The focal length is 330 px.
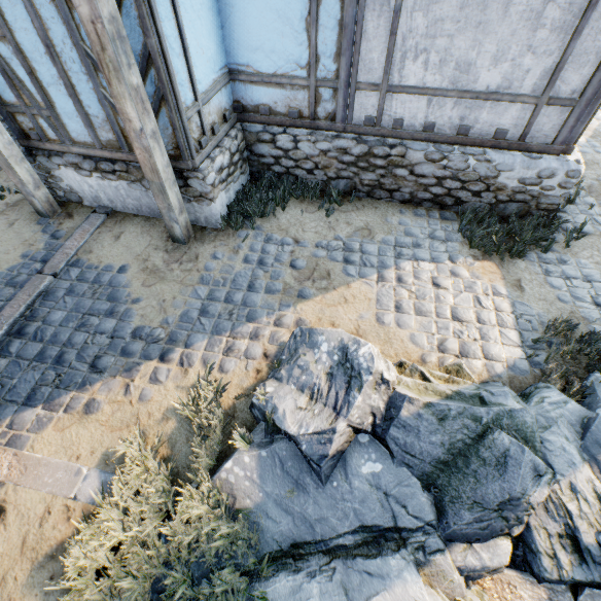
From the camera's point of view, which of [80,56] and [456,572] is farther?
[80,56]

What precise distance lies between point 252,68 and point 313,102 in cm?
102

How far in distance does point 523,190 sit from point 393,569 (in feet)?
16.8

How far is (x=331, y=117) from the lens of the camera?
5084mm

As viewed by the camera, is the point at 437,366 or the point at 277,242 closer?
the point at 437,366

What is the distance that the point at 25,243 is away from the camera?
516 cm

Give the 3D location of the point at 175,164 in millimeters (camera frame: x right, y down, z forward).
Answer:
(-1759, -1915, 4543)

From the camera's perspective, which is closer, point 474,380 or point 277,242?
point 474,380

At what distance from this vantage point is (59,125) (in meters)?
4.56

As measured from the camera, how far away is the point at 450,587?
8.38 ft

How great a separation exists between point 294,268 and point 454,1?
11.8 ft

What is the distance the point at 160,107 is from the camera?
400 centimetres

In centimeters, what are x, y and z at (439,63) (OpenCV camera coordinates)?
(177, -303, 423)

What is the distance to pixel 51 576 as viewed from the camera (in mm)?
2678

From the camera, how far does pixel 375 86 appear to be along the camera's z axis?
458cm

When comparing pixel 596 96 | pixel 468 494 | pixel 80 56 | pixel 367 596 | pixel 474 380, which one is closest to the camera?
pixel 367 596

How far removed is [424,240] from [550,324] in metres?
1.94

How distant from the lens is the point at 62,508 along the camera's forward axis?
2967 mm

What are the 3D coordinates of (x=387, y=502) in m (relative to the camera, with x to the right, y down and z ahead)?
(0.71, 1.67, 2.77)

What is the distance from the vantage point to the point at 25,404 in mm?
3553

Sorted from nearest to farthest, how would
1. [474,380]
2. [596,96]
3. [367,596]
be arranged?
[367,596] < [474,380] < [596,96]

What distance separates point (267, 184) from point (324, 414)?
4.34m

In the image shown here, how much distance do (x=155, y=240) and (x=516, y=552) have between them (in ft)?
18.4
